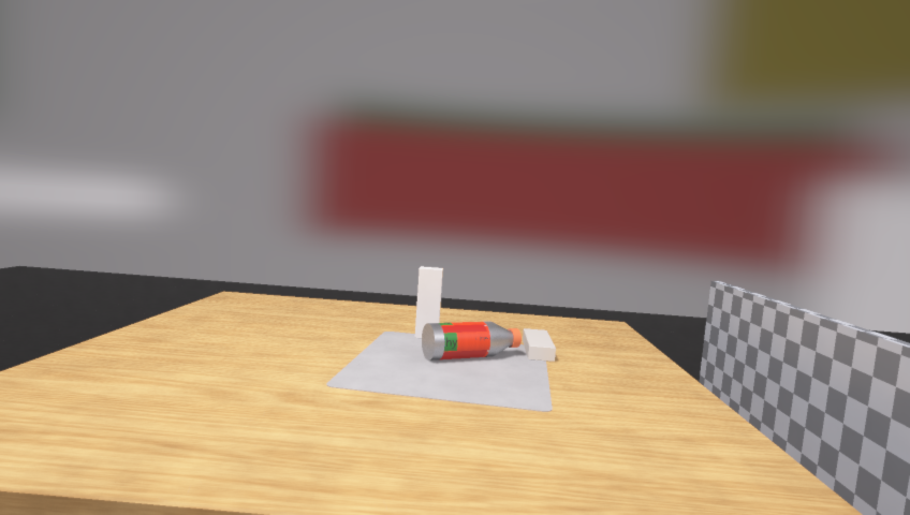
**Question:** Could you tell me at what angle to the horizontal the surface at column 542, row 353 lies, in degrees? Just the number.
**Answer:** 90

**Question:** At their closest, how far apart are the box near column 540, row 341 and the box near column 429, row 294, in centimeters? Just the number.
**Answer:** 14.6

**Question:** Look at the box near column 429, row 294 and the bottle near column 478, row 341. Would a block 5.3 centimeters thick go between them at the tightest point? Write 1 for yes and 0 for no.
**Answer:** 1

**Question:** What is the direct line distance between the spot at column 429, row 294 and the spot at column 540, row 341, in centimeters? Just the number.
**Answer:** 19.8

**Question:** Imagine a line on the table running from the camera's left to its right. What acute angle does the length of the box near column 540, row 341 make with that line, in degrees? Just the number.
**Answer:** 87

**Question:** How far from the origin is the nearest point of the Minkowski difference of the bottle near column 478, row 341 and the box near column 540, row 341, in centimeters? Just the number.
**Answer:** 1.2

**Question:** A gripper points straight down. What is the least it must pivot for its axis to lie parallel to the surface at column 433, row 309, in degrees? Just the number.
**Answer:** 1

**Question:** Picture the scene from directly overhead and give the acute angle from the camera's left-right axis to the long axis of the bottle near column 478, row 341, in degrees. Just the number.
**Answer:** 24

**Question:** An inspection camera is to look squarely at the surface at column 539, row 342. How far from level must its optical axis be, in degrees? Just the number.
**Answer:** 88

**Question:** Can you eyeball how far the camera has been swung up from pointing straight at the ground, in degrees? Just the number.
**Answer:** 84

